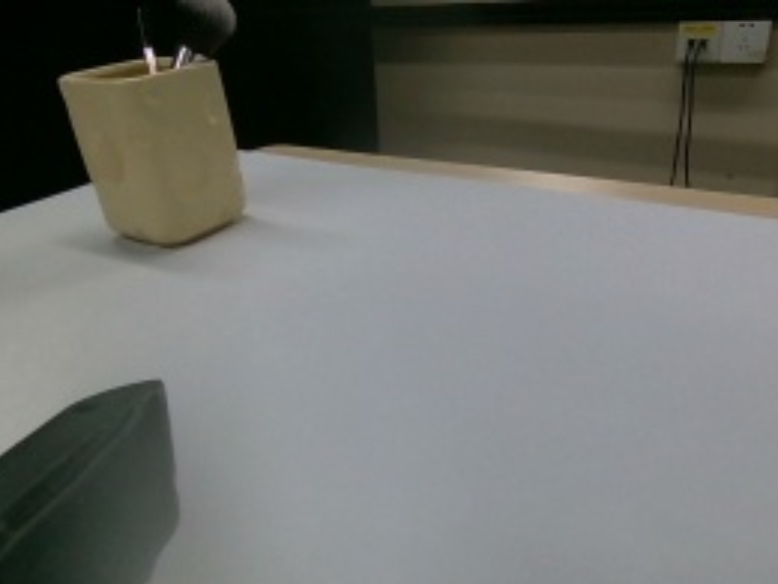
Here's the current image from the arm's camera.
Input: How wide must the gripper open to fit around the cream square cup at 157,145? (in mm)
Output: 97 millimetres
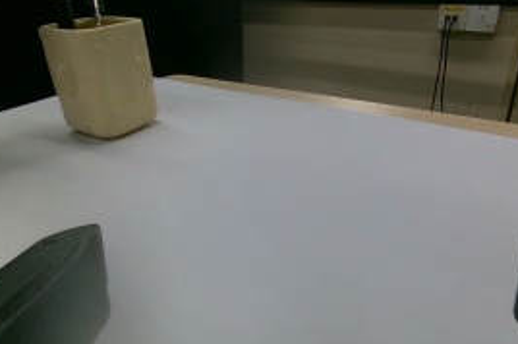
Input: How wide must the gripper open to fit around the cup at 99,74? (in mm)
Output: 98 millimetres
